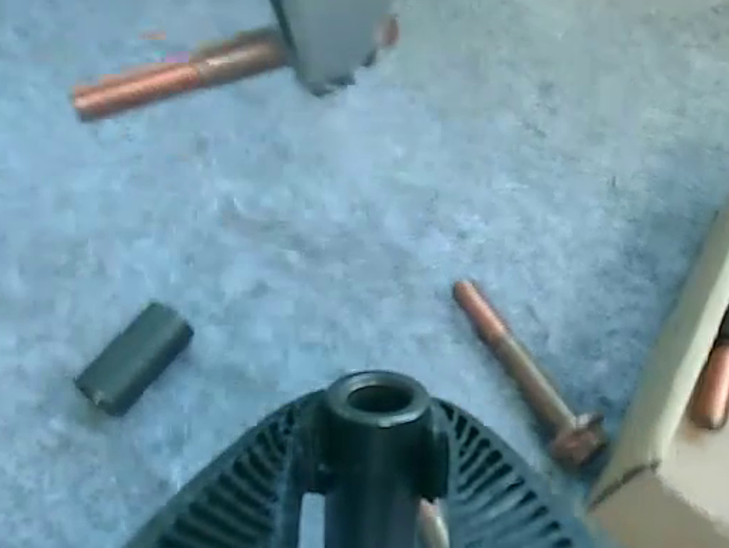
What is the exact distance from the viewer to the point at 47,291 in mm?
229

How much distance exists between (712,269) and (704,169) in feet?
0.335

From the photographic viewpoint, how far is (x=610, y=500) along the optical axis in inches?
6.70

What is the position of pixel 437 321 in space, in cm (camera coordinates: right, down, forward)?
(2.6, 1.7, 22.8)

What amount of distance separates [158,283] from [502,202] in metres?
0.137

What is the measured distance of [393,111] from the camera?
29.0cm

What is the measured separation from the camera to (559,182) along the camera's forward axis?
269 mm

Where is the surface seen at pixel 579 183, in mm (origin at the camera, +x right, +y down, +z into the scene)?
(92, -39, 269)

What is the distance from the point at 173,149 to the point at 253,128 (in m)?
0.034

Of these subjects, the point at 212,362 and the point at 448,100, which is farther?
the point at 448,100

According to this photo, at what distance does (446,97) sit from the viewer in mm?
297

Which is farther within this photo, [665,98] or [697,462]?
[665,98]

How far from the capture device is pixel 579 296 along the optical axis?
236 millimetres

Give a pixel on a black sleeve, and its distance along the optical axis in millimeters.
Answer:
(365, 469), 108 millimeters

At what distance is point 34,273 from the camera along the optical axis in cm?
23.3

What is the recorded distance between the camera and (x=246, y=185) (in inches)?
10.25

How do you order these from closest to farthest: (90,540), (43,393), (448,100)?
(90,540) < (43,393) < (448,100)

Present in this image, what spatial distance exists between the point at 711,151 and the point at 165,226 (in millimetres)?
238
